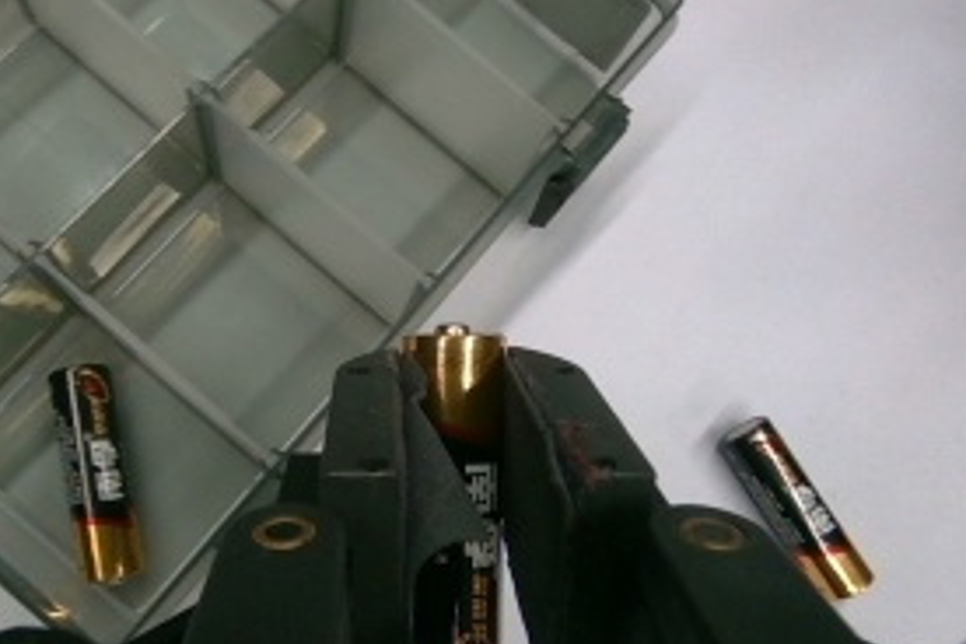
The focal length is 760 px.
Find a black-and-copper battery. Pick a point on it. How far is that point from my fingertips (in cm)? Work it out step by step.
Where the fingertips would meet: at (443, 429), depth ~ 11.4 cm
Black-and-copper battery: at (757, 453), depth ~ 19.4 cm
Forward = object depth - fingertip depth = 19.4 - 11.4 = 8.0 cm
Right of the fingertips ~ 8.7 cm
Down from the fingertips ~ 1.2 cm
Straight-line distance = sqrt(forward**2 + right**2 + down**2) = sqrt(8.0**2 + 8.7**2 + 1.2**2) = 11.9 cm
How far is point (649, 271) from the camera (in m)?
0.212
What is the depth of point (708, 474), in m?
0.204
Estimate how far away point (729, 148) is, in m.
0.222
